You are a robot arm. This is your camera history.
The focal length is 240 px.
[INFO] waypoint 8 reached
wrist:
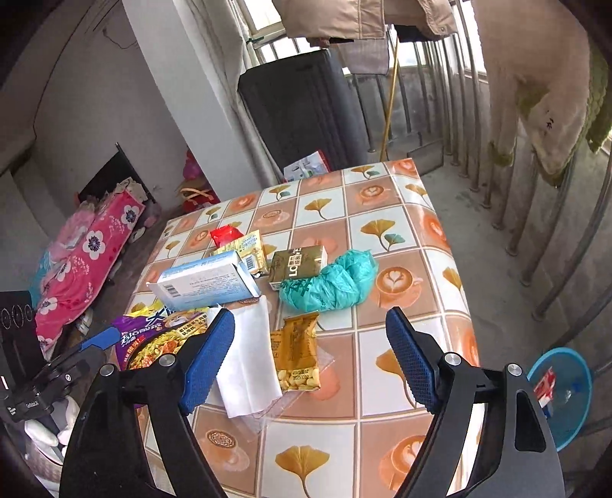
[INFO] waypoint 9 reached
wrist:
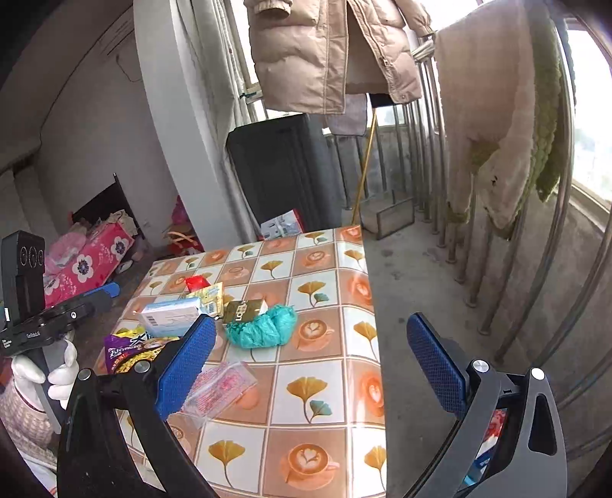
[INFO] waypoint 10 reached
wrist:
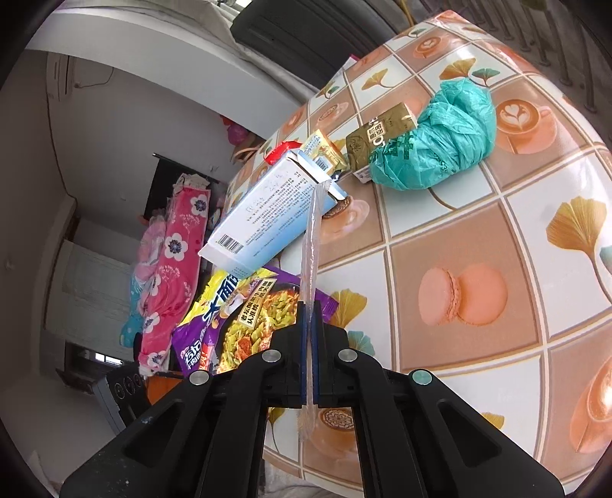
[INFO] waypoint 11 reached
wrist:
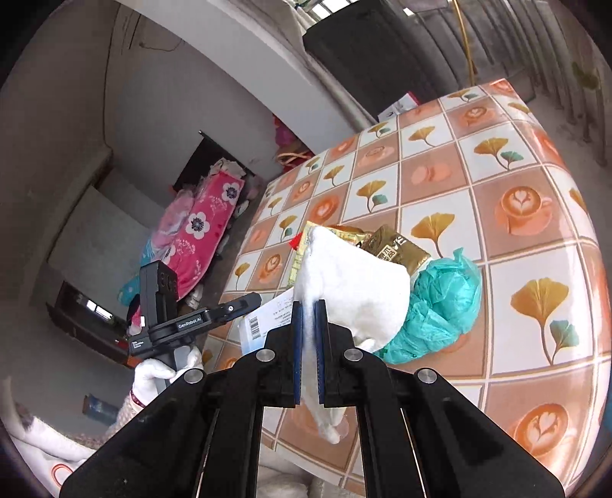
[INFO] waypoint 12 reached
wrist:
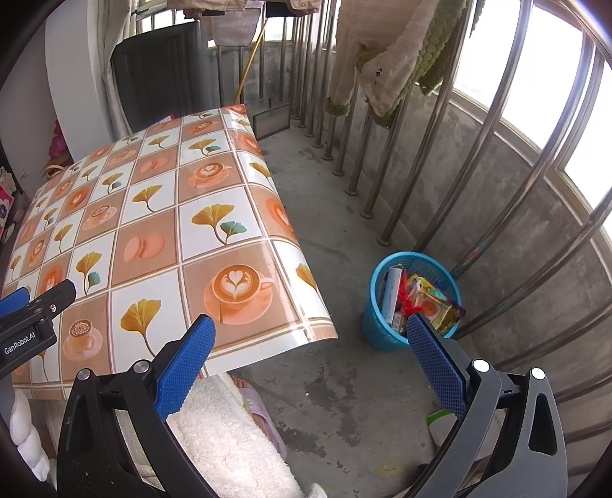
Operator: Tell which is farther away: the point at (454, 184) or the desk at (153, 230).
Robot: the point at (454, 184)
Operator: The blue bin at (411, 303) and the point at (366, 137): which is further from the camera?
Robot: the point at (366, 137)
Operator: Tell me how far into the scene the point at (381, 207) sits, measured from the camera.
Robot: about 1064 millimeters
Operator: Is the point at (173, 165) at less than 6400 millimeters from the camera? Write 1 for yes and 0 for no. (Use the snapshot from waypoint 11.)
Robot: 1
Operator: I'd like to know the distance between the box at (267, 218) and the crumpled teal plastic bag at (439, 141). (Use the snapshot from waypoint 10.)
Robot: about 170 millimeters
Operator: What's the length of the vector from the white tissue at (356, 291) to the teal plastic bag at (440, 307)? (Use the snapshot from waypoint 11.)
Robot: about 60 millimeters
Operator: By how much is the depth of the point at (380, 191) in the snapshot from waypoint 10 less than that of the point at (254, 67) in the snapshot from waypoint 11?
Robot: 698 millimeters
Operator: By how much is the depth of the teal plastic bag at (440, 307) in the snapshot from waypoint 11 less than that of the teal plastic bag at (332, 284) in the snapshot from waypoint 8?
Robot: 111 millimeters
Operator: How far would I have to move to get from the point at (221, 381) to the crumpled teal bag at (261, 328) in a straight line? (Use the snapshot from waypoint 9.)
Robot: about 110 millimeters
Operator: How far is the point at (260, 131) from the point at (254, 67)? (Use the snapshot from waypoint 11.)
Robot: about 1223 millimeters
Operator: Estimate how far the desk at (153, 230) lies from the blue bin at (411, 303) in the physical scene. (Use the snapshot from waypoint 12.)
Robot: about 563 millimeters
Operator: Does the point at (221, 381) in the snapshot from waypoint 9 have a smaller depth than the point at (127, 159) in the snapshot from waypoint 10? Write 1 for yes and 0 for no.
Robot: 1
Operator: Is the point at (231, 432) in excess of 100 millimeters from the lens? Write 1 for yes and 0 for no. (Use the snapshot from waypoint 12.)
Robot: 1
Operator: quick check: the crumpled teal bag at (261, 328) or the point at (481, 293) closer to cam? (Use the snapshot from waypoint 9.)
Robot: the crumpled teal bag at (261, 328)
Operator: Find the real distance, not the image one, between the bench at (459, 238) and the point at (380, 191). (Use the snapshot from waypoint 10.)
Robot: about 91 millimeters
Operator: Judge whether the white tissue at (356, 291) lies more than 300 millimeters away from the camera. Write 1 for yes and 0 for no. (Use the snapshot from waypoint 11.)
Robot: 0
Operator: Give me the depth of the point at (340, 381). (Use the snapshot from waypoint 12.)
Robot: about 607 millimeters
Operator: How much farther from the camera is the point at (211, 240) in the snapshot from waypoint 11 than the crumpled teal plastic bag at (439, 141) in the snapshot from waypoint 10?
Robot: 1977 millimeters
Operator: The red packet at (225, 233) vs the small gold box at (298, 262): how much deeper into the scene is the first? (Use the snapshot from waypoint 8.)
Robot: about 96 millimeters
